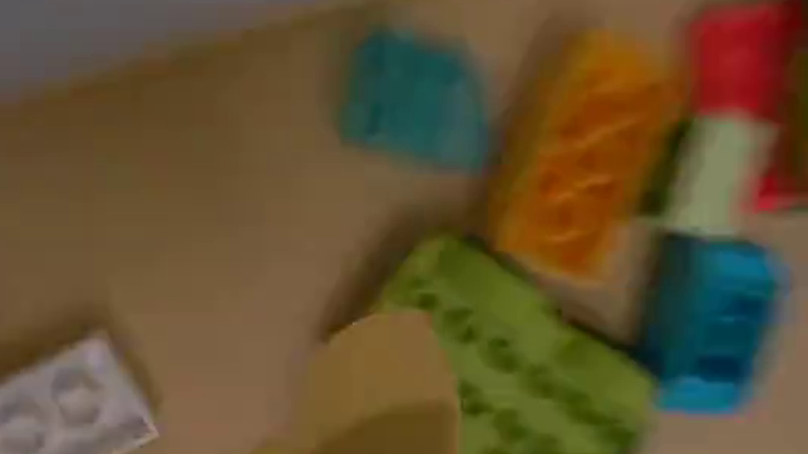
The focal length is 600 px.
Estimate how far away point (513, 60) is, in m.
0.166
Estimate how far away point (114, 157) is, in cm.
15.2
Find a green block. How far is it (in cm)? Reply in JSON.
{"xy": [556, 402], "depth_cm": 16.9}
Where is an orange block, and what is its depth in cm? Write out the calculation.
Pixel: (580, 160)
Edges: (530, 265), (635, 44)
Size in pixels = √((635 − 530)² + (265 − 44)²) = 245 px
True size ≈ 6.3 cm
Distance from the camera = focal length × true size ÷ size in pixels = 600 × 6.3 ÷ 245 = 15.4 cm
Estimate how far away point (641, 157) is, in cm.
15.9
